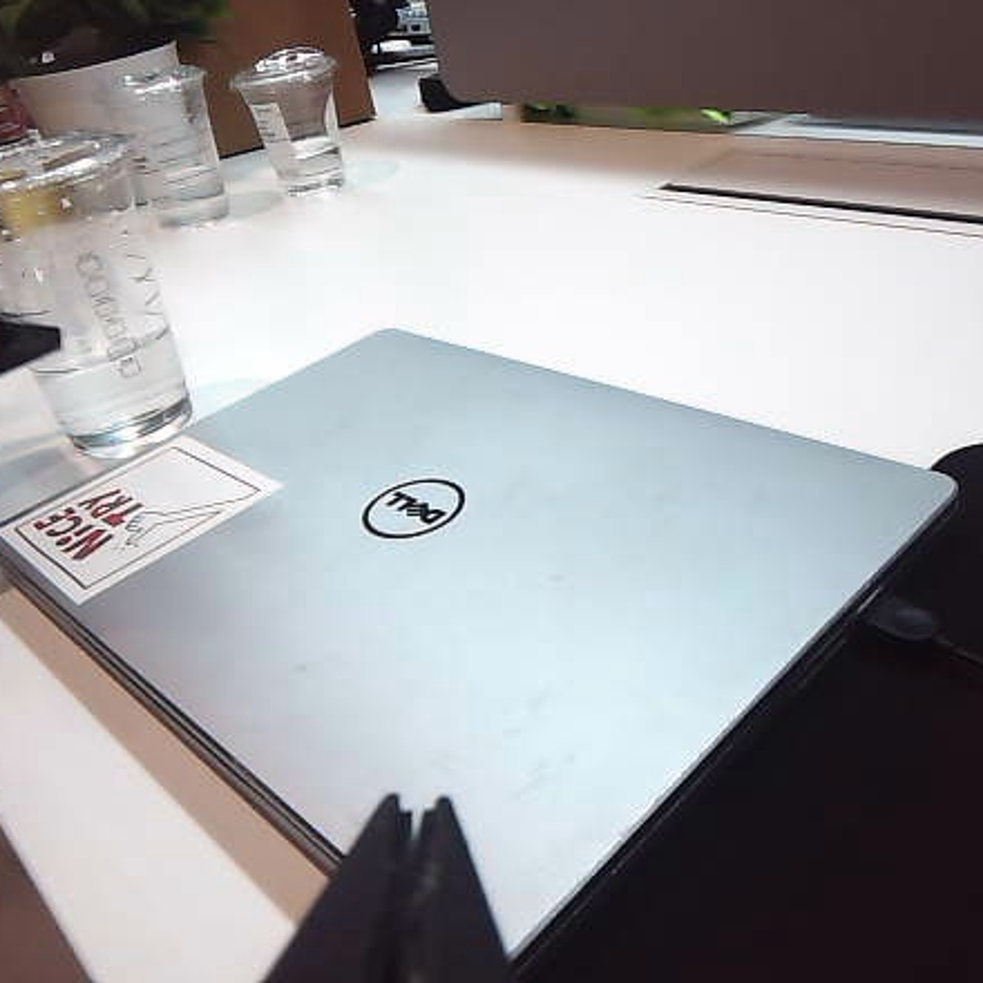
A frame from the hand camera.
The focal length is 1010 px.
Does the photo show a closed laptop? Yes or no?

yes

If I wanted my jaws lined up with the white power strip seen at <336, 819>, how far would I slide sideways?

I'd need a view that shows the white power strip, and this one doesn't.

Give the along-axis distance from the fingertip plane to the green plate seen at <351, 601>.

I'd need a view that shows the green plate, and this one doesn't.

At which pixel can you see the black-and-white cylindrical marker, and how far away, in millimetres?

The camera can't see the black-and-white cylindrical marker from here.

